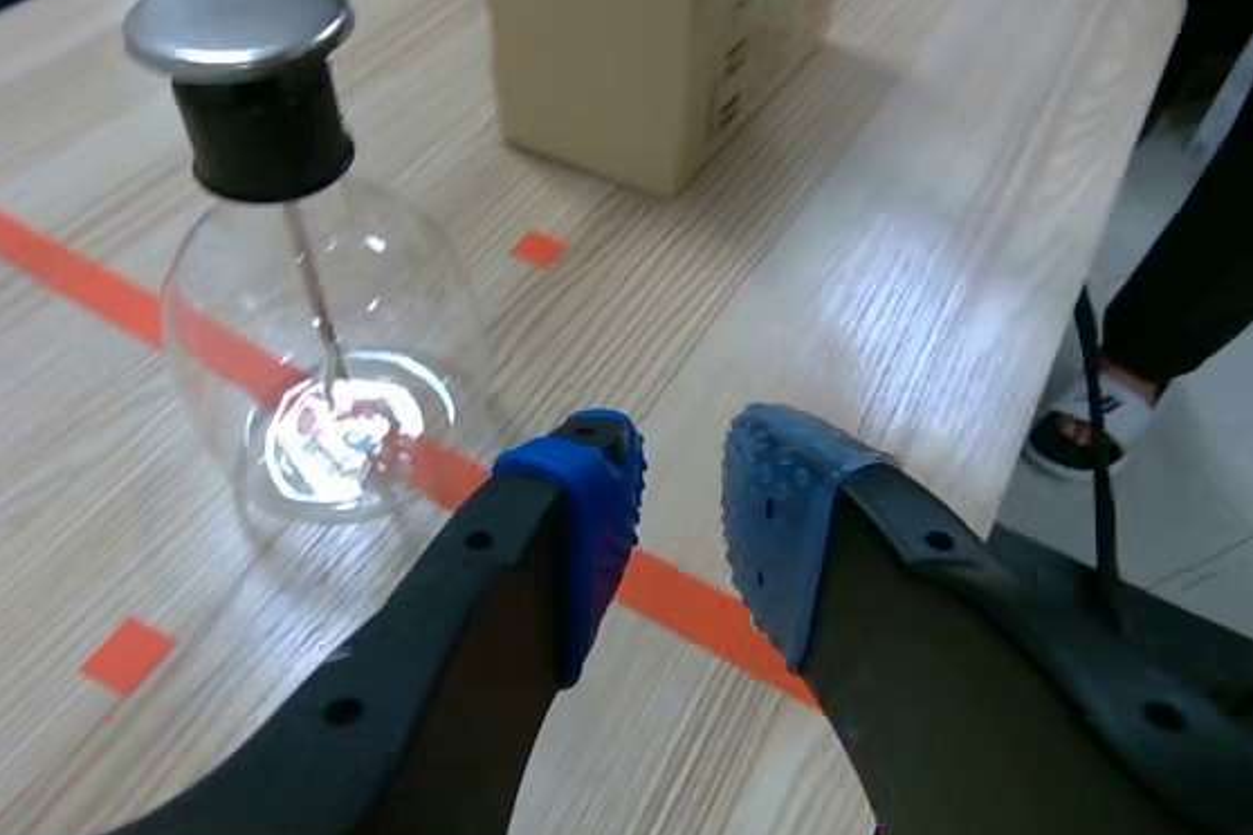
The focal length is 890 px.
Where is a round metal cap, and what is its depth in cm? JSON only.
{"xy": [218, 28], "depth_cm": 19.1}
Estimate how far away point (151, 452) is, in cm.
30.5
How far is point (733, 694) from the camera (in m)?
0.255
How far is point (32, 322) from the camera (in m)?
0.343
